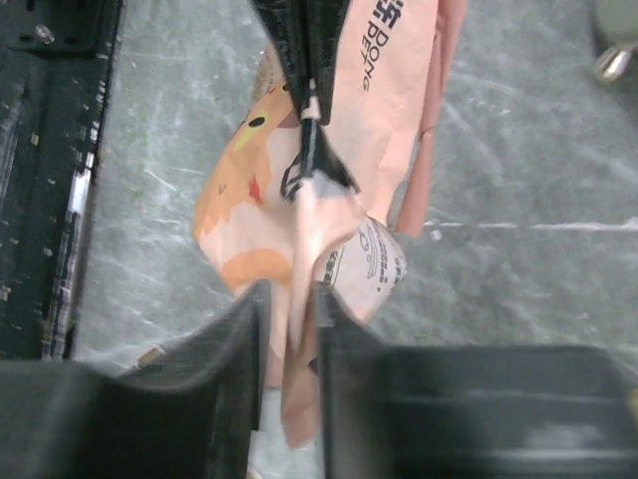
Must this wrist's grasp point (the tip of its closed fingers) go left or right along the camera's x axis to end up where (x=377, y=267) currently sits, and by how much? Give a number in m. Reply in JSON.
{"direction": "right", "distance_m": 0.034}

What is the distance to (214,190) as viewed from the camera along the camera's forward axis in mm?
171

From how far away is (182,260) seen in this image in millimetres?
308

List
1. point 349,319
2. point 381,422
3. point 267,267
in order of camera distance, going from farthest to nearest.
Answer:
point 267,267, point 349,319, point 381,422

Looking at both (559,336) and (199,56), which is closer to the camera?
(559,336)

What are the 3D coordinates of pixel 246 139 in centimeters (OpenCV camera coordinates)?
(-2.8, -3.8, 16.3)

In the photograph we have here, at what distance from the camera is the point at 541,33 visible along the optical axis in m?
0.39

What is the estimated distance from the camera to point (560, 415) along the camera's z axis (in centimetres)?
3.2

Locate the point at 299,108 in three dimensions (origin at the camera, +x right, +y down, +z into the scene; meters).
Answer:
(-0.007, -0.046, 0.150)

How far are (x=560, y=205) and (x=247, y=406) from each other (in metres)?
0.34

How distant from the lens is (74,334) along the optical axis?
0.29 metres

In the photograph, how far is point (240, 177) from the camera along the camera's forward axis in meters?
0.16

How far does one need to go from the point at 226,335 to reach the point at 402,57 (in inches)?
6.11

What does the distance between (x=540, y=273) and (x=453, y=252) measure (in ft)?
0.22

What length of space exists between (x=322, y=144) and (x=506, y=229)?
23.8 centimetres

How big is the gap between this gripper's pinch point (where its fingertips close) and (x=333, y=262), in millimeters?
18

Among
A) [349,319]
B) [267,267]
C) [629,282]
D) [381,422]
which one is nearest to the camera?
[381,422]

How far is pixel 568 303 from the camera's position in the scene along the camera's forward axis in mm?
322

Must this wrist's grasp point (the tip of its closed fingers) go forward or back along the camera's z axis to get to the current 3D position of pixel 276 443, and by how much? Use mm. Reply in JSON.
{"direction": "forward", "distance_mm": 131}

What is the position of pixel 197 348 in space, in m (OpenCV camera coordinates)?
(-0.025, 0.022, 0.087)

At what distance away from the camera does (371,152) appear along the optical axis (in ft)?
0.61

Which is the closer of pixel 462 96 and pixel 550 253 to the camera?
pixel 550 253

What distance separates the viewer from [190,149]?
0.33m

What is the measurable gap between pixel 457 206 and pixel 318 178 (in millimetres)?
223

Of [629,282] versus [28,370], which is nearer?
[28,370]

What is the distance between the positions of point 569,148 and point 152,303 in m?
0.35

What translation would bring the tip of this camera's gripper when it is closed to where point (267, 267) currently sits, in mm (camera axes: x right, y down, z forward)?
(-10, -8, 8)
